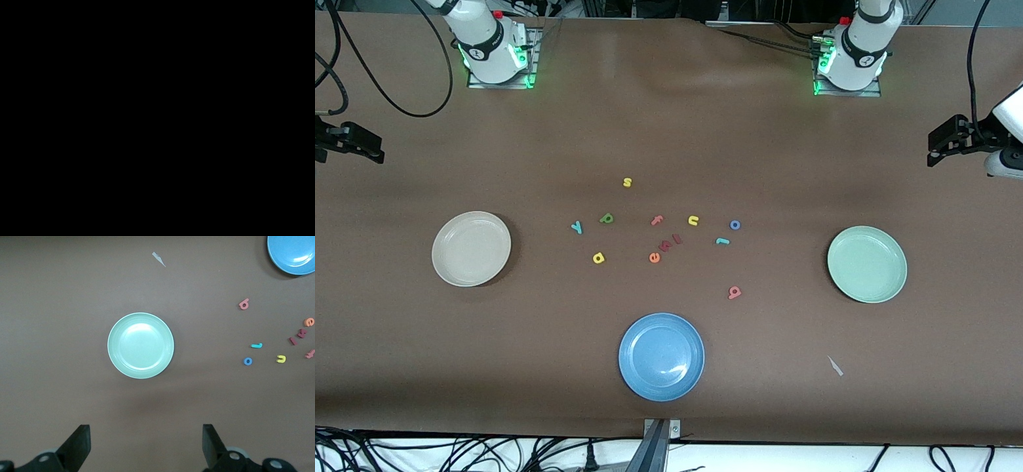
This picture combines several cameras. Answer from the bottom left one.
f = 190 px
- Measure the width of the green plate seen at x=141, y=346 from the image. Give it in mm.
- Close to 197 millimeters.
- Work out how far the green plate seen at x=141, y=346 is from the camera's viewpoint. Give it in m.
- Around 0.587 meters.
